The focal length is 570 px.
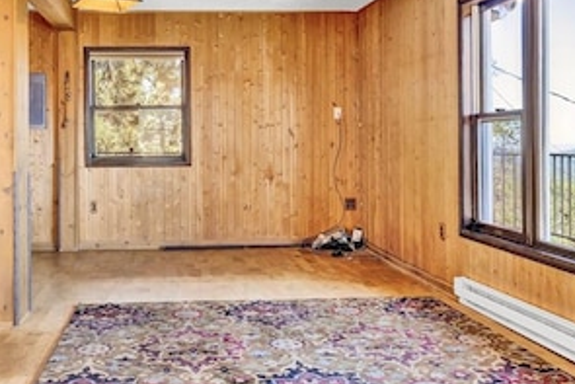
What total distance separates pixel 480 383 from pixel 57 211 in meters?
4.58

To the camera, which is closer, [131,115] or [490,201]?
[490,201]

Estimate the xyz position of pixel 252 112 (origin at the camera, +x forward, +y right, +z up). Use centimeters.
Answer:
(638, -41, 91)

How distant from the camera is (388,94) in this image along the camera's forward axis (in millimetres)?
5728

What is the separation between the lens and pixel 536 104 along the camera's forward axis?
12.3ft

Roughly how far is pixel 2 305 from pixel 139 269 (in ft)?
5.79

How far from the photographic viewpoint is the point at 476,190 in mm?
4469

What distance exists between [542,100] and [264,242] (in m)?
3.50

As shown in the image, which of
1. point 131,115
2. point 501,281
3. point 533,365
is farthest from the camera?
point 131,115

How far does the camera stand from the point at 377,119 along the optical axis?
237 inches

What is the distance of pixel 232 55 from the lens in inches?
247

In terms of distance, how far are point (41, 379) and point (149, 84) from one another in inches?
156

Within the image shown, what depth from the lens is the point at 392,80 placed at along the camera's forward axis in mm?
5630

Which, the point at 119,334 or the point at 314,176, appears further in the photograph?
the point at 314,176

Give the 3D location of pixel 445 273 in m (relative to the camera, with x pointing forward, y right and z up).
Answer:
(4.80, 1.17, -0.60)

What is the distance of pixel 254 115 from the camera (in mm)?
6392

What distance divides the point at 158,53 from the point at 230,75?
839mm

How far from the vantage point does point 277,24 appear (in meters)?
6.34

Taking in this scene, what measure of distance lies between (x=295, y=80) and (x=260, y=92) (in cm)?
42

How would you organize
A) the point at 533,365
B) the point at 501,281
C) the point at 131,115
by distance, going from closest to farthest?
the point at 533,365, the point at 501,281, the point at 131,115

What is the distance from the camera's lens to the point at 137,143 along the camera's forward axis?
6.23 m

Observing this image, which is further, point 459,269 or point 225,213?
point 225,213

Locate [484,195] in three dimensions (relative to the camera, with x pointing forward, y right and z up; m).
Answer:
(4.45, 1.38, 0.00)
